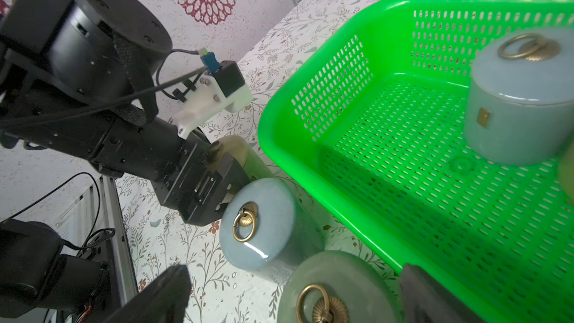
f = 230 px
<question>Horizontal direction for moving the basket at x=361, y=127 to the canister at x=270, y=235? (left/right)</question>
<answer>left</answer>
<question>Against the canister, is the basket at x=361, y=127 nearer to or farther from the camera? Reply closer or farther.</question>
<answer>farther</answer>
